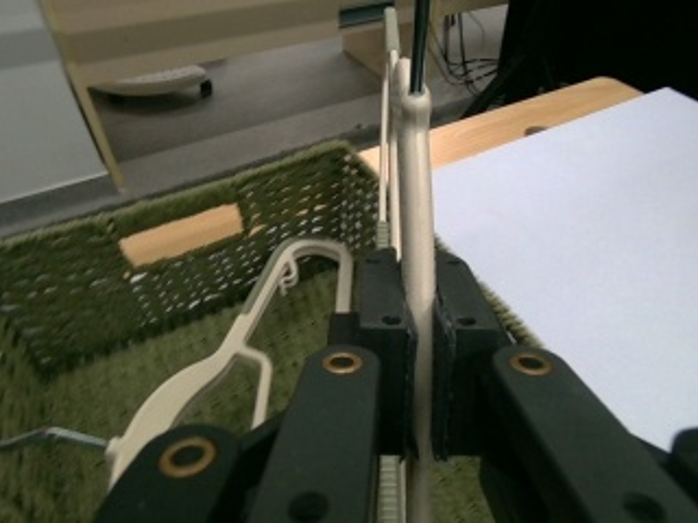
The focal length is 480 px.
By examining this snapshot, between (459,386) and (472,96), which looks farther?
(472,96)

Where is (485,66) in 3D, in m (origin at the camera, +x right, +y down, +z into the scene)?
(0.597, -0.855, 2.051)

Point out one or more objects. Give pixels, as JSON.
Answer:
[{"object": "cream hanger", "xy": [415, 197]}]

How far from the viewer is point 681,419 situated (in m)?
0.337

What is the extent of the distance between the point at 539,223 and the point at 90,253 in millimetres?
406

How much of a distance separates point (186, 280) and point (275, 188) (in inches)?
3.84

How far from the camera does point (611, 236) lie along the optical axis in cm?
47.3

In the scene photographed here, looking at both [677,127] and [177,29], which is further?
[177,29]

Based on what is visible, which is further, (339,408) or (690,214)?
(690,214)

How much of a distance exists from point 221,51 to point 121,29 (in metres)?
0.268

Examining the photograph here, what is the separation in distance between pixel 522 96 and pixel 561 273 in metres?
1.396

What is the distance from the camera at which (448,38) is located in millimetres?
2001

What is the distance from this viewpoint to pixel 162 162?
1.555 m

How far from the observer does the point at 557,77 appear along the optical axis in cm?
149.8

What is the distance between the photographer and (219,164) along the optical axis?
1.555 metres

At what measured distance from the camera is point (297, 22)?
4.724 ft

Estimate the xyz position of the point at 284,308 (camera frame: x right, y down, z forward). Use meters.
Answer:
(-0.052, 0.038, 0.390)

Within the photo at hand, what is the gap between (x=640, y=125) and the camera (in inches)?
24.69
